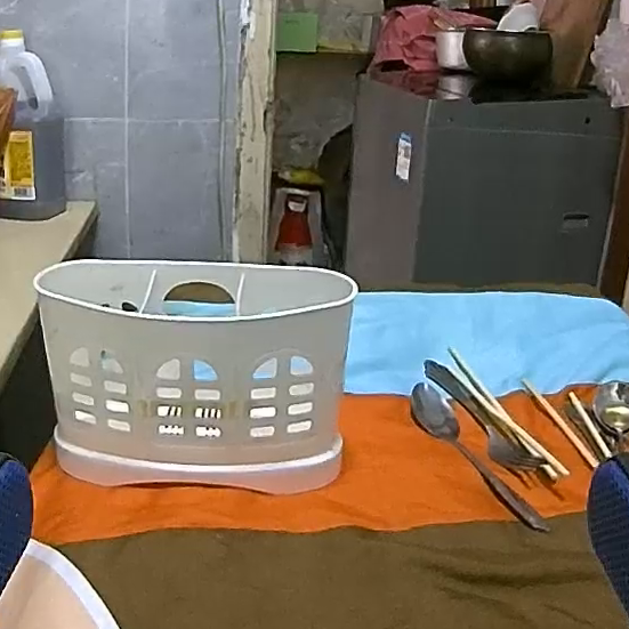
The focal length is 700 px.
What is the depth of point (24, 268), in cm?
73.2
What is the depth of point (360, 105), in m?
1.773
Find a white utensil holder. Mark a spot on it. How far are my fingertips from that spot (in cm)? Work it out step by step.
Where the fingertips would meet: at (301, 447), depth: about 13.1 cm
White utensil holder: at (195, 380), depth: about 38.3 cm
Forward = object depth - fingertip depth = 38.3 - 13.1 = 25.2 cm
Right of the fingertips: about -5.9 cm
Down from the fingertips: about 3.0 cm
Straight-line distance = sqrt(forward^2 + right^2 + down^2) = sqrt(25.2^2 + (-5.9)^2 + 3.0^2) = 26.1 cm
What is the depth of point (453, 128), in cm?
136.9
